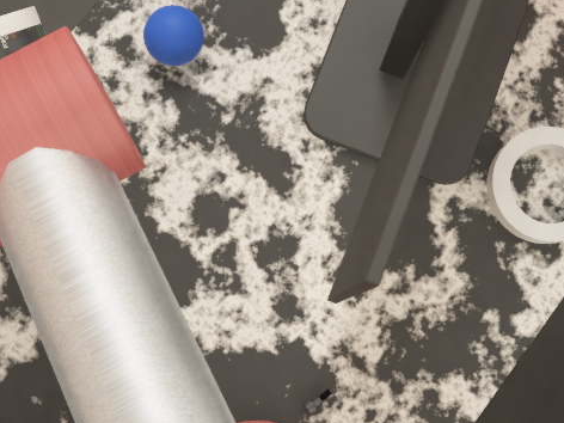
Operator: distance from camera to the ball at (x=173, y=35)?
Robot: 867 mm.
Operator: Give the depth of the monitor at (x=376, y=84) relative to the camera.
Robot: 911 mm.
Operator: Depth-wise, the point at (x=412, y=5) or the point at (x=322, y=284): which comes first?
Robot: The point at (x=412, y=5).
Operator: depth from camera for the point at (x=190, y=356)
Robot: 515 mm.
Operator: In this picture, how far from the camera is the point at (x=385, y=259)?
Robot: 480 mm.
